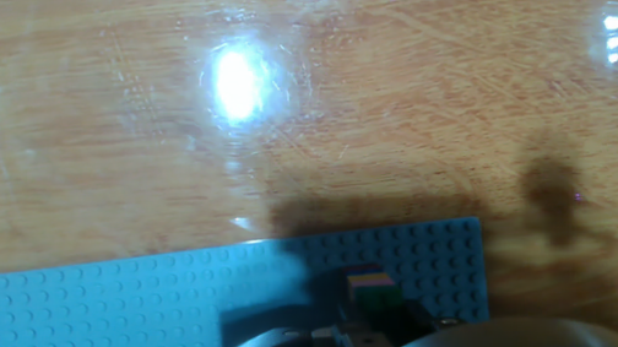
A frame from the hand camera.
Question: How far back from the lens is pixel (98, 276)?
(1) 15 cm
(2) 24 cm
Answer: 2

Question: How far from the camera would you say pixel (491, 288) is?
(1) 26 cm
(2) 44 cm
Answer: 1

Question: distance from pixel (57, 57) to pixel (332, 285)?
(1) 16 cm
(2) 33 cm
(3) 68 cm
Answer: 1

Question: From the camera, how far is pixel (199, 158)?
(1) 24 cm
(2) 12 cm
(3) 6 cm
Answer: 1

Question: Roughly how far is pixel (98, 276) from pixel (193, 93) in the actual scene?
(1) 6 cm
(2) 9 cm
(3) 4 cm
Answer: 2

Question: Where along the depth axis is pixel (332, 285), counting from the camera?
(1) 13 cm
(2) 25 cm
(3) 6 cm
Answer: 2

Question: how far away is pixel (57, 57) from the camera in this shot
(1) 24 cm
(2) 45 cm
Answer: 1

